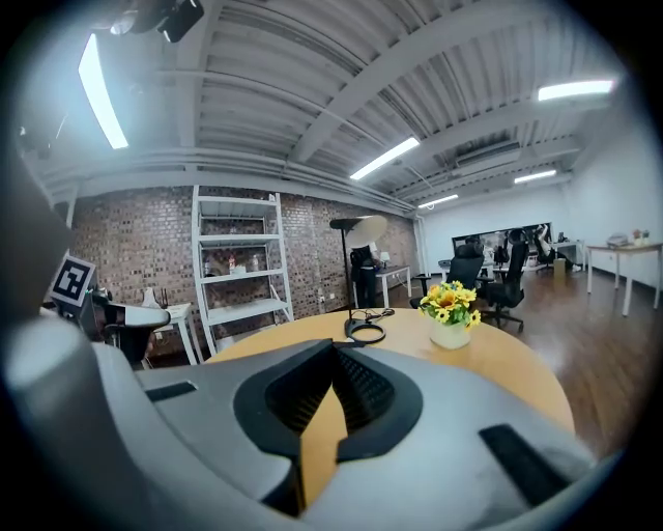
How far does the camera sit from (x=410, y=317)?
24.06 inches

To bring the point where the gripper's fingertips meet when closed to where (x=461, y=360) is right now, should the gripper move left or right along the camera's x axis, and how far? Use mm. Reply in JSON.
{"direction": "right", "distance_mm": 323}

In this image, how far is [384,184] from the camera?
145.25 inches

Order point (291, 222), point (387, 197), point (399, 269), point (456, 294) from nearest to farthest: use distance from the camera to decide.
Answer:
point (456, 294), point (291, 222), point (399, 269), point (387, 197)

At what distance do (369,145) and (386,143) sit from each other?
30.9 centimetres

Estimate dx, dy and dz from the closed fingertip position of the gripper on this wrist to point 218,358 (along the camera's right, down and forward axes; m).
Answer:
(-0.400, 0.289, 0.316)

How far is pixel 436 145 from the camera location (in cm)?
190.0

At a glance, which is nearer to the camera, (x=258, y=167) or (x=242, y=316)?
(x=242, y=316)

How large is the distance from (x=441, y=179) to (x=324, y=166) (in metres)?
2.835

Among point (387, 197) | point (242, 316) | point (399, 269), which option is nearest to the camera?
point (242, 316)

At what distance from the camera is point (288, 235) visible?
2.503 metres

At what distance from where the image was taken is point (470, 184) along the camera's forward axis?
10.689 feet

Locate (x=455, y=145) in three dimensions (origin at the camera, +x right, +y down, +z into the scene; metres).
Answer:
(1.891, -1.798, 1.701)

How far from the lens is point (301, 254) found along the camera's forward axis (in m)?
2.616

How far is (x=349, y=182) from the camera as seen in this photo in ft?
9.249

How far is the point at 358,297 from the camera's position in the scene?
2.812 metres

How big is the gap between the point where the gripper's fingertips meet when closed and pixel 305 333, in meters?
0.584

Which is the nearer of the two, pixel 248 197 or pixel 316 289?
pixel 248 197

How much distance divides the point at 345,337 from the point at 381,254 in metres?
2.825

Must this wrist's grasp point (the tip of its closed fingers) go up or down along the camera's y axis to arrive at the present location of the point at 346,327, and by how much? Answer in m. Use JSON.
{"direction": "down", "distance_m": 0.212}

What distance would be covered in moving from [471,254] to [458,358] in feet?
5.278

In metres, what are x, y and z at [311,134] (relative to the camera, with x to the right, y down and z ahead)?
(-0.300, -1.731, 1.761)

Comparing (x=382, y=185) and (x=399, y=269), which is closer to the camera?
(x=399, y=269)

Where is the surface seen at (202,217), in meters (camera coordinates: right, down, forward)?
(-1.720, -0.583, 1.651)

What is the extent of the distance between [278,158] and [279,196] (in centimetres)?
108.0

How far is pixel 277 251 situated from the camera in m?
2.364

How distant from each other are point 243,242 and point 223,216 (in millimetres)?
558
